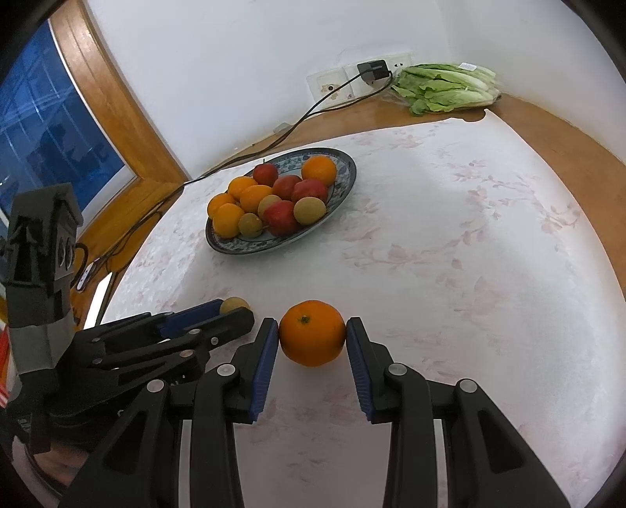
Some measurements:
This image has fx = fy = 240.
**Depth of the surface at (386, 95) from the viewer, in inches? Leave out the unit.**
13.2

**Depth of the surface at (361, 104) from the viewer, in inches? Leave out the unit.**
16.5

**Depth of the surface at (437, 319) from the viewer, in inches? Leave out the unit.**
4.9

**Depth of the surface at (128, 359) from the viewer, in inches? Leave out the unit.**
3.3

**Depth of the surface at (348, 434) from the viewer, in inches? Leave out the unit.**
4.1

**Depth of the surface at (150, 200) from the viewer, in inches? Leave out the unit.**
18.0

